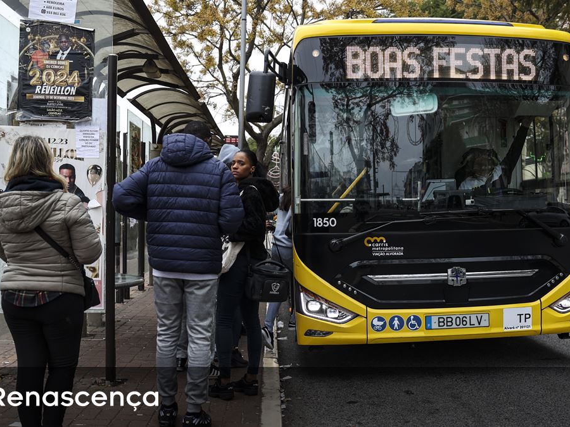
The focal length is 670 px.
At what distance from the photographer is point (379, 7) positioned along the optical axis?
25721 mm

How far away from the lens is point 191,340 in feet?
14.0

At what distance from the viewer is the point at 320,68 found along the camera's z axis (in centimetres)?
590

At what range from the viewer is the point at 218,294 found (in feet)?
16.2

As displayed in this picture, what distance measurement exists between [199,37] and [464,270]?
20.5 metres

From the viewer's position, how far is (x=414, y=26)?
19.9ft

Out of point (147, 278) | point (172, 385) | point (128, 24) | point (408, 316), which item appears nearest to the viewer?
point (172, 385)

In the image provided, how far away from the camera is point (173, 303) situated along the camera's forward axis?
4.26 m

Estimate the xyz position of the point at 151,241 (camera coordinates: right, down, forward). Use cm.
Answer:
(-84, 17, 422)

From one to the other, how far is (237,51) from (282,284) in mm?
21649

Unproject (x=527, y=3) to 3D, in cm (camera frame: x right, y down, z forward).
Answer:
(596, -518, 1628)

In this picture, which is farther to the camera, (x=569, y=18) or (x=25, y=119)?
(x=569, y=18)

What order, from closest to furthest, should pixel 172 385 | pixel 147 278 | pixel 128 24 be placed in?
pixel 172 385, pixel 128 24, pixel 147 278

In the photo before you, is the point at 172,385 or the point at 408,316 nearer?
the point at 172,385

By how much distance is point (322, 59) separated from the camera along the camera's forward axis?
5.92m

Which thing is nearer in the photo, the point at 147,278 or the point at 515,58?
the point at 515,58

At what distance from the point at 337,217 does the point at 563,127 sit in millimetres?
2321

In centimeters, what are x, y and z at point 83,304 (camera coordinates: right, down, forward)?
(-114, 51, 381)

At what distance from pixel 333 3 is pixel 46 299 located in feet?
77.2

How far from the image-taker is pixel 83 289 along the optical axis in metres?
3.79

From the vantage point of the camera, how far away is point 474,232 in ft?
18.9

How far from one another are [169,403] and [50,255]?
1.27 m

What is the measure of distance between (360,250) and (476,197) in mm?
1147
